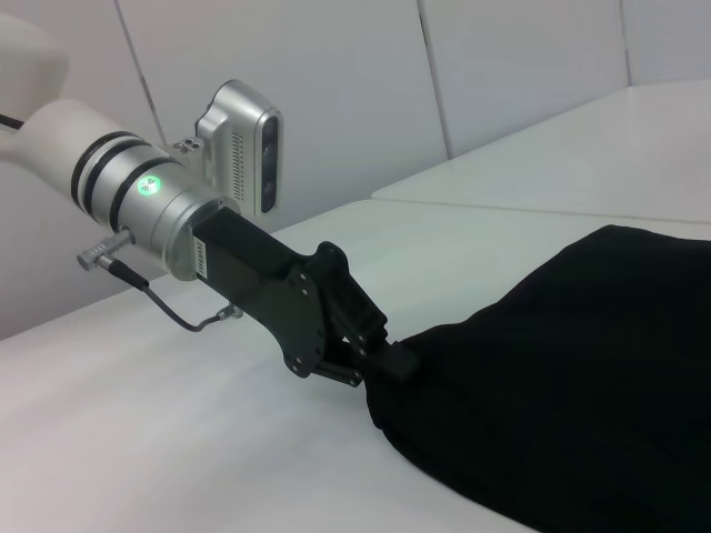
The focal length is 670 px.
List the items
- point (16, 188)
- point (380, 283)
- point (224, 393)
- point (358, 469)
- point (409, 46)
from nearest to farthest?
point (358, 469), point (224, 393), point (380, 283), point (16, 188), point (409, 46)

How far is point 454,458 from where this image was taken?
32.0 cm

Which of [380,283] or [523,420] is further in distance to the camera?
[380,283]

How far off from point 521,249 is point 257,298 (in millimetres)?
288

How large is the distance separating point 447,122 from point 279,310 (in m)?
0.741

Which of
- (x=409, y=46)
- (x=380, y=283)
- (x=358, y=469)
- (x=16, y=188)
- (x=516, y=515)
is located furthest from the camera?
(x=409, y=46)

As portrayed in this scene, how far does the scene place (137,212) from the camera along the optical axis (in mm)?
377

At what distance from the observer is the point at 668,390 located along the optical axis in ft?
1.077

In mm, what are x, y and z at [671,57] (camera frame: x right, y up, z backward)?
(510, 349, -1123)

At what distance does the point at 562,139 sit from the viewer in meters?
0.963

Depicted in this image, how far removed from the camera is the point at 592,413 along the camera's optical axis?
326 millimetres

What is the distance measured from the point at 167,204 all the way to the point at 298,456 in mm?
156

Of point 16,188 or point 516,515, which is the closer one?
point 516,515

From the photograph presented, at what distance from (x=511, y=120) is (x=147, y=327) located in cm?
70.2

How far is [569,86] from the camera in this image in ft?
3.762

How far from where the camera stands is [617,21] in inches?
45.64

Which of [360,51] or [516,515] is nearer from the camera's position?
[516,515]

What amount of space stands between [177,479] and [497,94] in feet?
2.828

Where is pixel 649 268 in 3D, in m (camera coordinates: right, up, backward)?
(0.193, 0.000, -0.457)

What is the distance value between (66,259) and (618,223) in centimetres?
63.7

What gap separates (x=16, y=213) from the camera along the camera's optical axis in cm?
79.9

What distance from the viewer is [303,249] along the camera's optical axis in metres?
0.771

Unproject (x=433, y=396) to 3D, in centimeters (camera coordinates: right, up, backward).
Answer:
(3.9, -7.2, -37.3)
